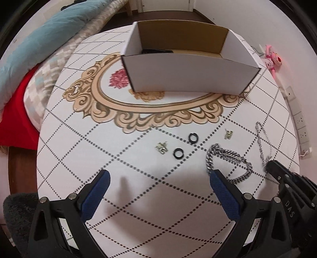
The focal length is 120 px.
Depth-wise, which is further back, the surface at (x=112, y=36) or the white cardboard box at (x=184, y=75)?
Answer: surface at (x=112, y=36)
In this picture, how far from the camera is the surface at (x=115, y=227), in cm? Just the number.
Answer: 11.8
Which would the camera see as farther away: the surface at (x=66, y=203) or the surface at (x=150, y=178)?
Answer: surface at (x=150, y=178)
Find the distance between the white cardboard box at (x=184, y=75) and the surface at (x=112, y=36). Report lengths in cm. Just the number.
Answer: 28.5
Length of the straight line joining the surface at (x=225, y=83) and the surface at (x=150, y=178), in cm? Just the number.
Answer: 16.2
what depth is the surface at (x=127, y=161) at
Report lengths in cm. Just the number.
Answer: 14.5
I'd like the distance from the camera to the surface at (x=157, y=94). Report lengths in cm. Just the number.
Answer: 17.0
Estimate depth: the surface at (x=225, y=83). Report lengths in cm. Just the number.
Answer: 14.3
